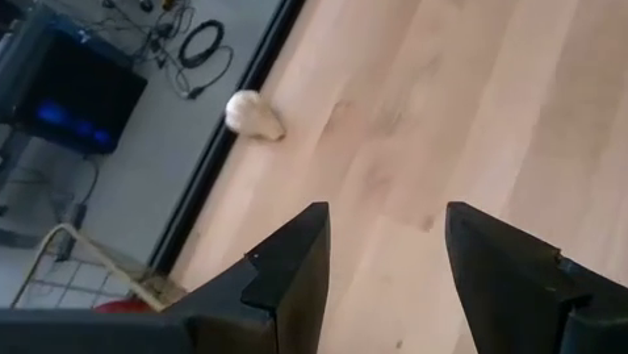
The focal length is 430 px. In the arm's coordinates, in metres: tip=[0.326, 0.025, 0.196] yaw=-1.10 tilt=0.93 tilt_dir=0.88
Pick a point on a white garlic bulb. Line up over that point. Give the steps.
White garlic bulb: pixel (254, 121)
Spot straight below the gripper: (517, 314)
Error right in the image ≈ -0.217 m
Error up in the image ≈ 0.193 m
Image right, in the arm's axes = (cos(yaw), sin(yaw)) = (cos(-1.10), sin(-1.10)) = (0.454, -0.891)
Image up, in the arm's axes = (-sin(yaw), cos(yaw)) = (0.891, 0.454)
Move = error right * image right + error up * image up = -0.217 * (0.454, -0.891) + 0.193 * (0.891, 0.454) = (0.073, 0.281) m
Target = tip + move = (0.326, 0.025) + (0.073, 0.281) = (0.399, 0.306) m
Length of the move = sqrt(0.073^2 + 0.281^2) = 0.290 m
Lined up before the move (within 0.02 m)? 0.290 >= 0.02, so no
